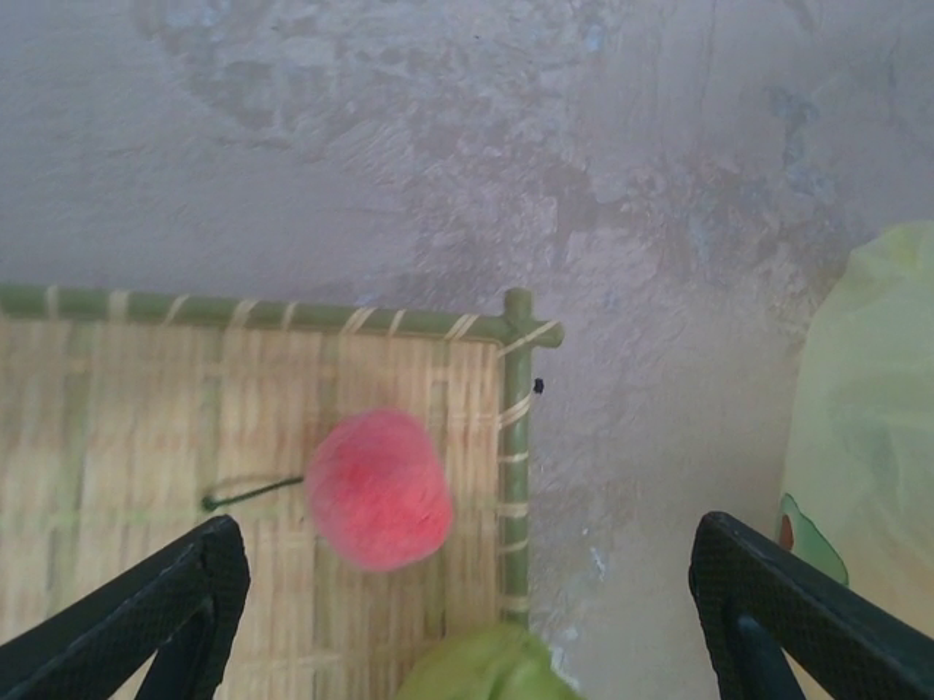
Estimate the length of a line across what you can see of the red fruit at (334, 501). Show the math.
True size ≈ 3.2 cm
Edges: (311, 459), (372, 570)
Size in pixels = √((372 - 311)² + (570 - 459)²) = 127 px
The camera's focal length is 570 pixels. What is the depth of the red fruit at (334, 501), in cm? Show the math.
Depth = focal length · true size / size in pixels = 570 · 3.2 / 127 = 14.4 cm
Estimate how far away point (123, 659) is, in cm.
6.6
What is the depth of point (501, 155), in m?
0.22
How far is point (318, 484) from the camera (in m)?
0.14
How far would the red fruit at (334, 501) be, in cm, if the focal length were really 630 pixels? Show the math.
Depth = focal length · true size / size in pixels = 630 · 3.2 / 127 = 15.9 cm
